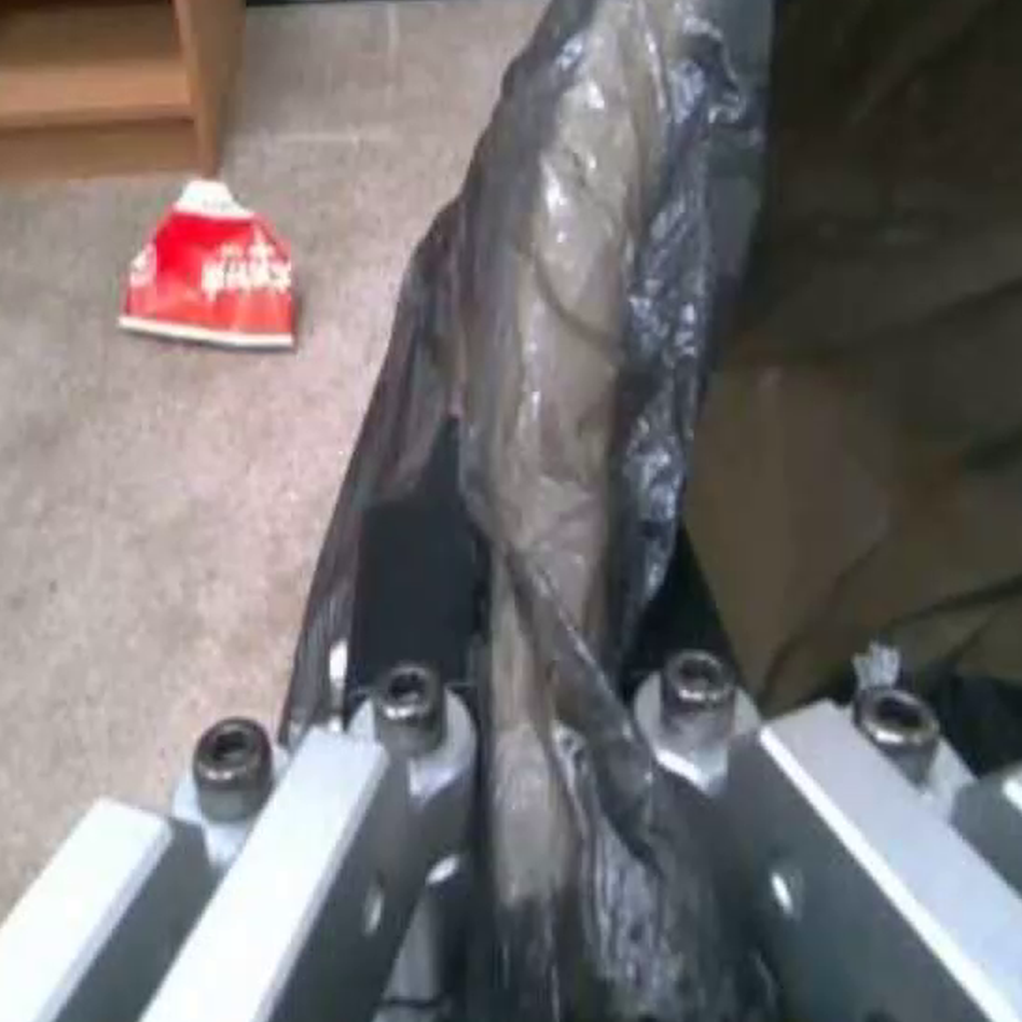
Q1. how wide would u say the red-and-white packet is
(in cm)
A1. 14.8

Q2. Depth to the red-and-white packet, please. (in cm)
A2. 85.1

